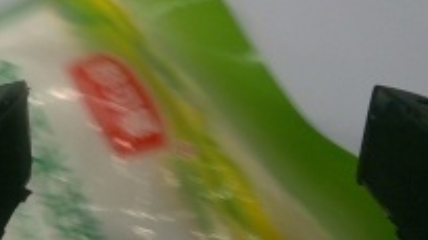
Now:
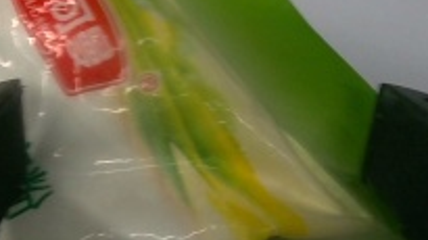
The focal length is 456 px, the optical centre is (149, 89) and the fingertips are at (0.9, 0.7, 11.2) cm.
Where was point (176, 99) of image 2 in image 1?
[205, 165]
